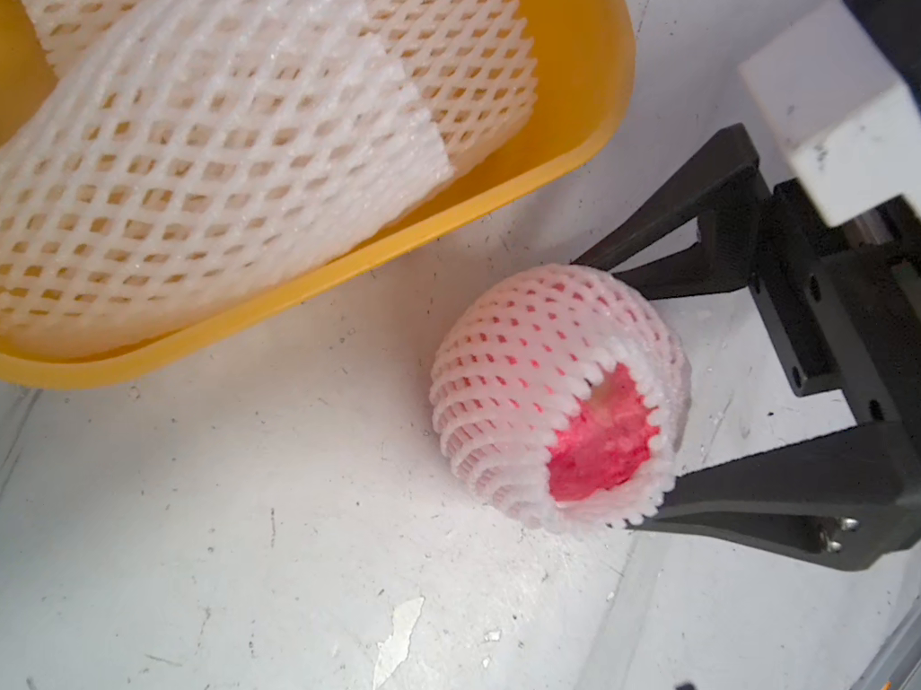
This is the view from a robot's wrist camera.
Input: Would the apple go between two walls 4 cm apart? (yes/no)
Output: yes
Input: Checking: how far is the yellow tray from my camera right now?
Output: 23.2 cm
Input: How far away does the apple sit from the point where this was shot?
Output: 18.8 cm
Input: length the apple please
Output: 4.1 cm
